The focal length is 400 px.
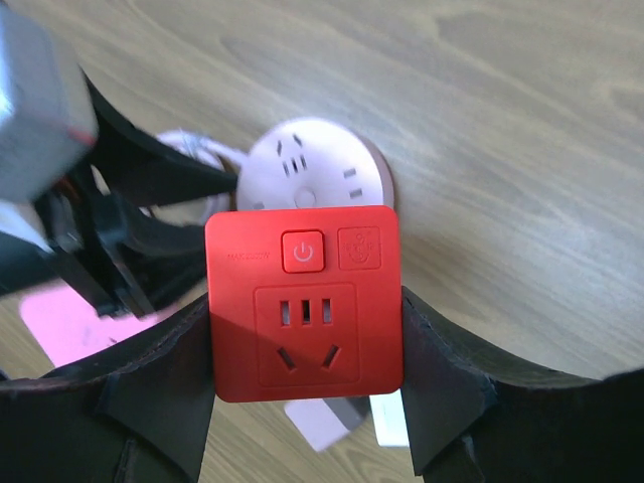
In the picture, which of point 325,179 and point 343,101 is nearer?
point 325,179

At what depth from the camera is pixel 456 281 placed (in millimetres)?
248

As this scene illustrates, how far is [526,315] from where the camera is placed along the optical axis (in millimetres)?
234

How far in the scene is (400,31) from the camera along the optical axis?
250 millimetres

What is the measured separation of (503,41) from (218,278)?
217mm

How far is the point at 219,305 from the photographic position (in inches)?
4.72

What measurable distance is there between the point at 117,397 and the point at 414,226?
21.1 centimetres

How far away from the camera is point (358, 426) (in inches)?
10.88

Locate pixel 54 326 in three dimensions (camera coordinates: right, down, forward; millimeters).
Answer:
(-215, 66, 315)

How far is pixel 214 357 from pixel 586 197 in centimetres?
21.4

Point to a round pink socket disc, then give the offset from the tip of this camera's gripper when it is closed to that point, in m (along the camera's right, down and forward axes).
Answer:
(312, 165), offset (-0.002, -0.068, 0.097)

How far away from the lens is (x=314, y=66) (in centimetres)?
27.2

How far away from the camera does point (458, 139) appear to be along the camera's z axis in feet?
0.79

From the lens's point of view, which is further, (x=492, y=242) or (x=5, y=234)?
(x=492, y=242)

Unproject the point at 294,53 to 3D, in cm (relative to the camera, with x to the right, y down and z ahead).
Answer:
(-2.1, -13.3, 27.7)

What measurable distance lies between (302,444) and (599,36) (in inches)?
12.56

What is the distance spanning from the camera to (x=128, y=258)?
0.581 feet

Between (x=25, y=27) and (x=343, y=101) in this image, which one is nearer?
(x=25, y=27)

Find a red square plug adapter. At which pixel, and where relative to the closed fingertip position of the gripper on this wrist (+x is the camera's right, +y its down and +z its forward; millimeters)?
(303, 302), offset (-1, -2, -28)
